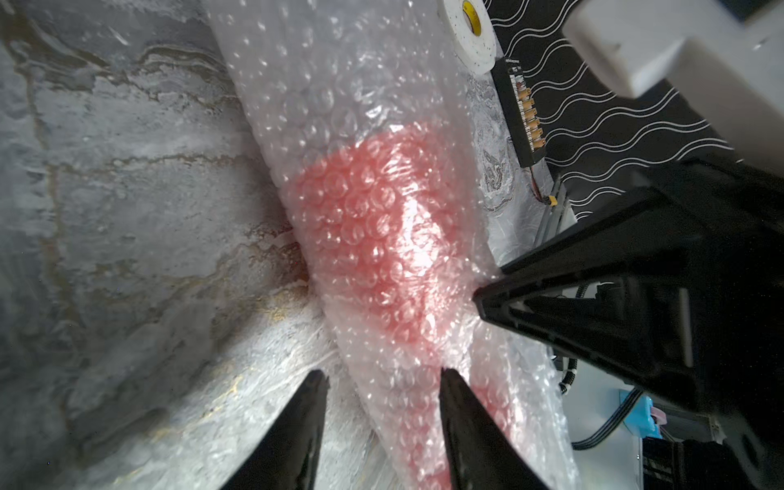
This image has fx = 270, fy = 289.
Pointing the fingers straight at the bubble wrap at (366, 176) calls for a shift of 9 mm left and 57 mm up.
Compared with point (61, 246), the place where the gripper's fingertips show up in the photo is lower.
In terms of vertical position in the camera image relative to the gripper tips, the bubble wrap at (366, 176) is further up.
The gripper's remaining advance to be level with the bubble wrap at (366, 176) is 51 mm.
